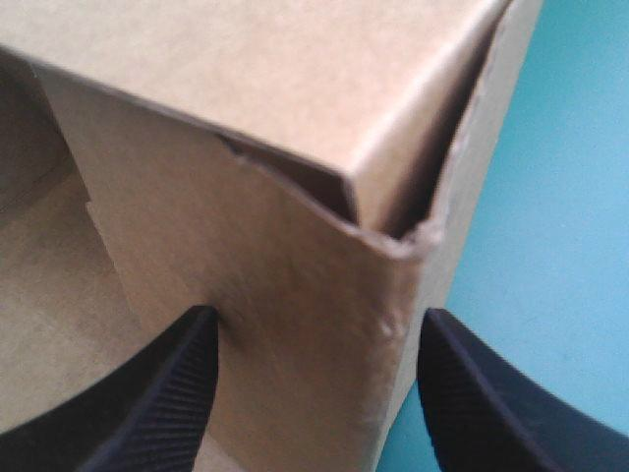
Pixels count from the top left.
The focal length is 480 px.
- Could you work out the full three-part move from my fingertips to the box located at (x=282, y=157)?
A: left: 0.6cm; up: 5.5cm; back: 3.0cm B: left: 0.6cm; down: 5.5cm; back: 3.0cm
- A
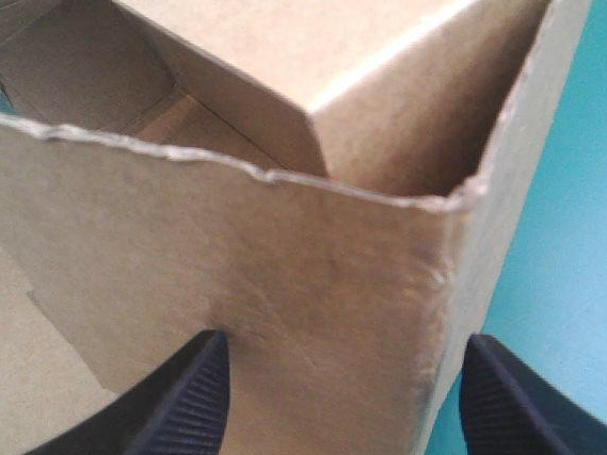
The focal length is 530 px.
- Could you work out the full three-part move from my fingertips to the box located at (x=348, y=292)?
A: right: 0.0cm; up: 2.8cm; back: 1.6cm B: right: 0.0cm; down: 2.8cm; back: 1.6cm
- A
